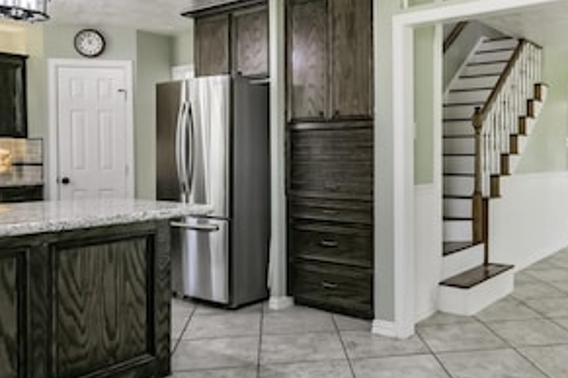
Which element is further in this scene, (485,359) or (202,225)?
(202,225)

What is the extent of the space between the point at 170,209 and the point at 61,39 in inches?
149

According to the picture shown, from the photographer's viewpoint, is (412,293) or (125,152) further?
(125,152)

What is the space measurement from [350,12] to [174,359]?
2.56 meters

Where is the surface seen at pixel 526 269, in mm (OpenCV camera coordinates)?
(2513, 837, 5423)

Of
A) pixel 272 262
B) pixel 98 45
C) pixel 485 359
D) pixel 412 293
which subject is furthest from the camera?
pixel 98 45

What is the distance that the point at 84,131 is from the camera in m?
6.10

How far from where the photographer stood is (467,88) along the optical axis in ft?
19.3

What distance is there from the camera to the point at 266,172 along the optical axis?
14.9ft

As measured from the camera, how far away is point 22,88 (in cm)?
603

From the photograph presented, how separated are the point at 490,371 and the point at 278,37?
2.88m

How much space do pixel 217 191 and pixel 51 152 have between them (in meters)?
2.49

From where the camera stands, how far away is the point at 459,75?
6153 mm

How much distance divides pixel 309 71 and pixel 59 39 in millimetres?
3079

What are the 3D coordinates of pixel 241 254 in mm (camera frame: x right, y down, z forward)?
(-296, 498, 4411)

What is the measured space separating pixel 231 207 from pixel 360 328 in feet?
4.41

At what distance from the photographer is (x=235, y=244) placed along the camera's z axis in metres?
4.38

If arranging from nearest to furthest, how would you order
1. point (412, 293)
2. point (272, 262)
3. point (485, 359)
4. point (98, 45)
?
point (485, 359) < point (412, 293) < point (272, 262) < point (98, 45)

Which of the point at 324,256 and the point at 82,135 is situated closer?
the point at 324,256

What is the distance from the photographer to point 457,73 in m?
6.18

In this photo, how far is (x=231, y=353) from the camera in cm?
349

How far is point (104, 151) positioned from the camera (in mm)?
6156

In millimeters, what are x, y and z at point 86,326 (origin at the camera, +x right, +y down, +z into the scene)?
(-906, 647, 2849)
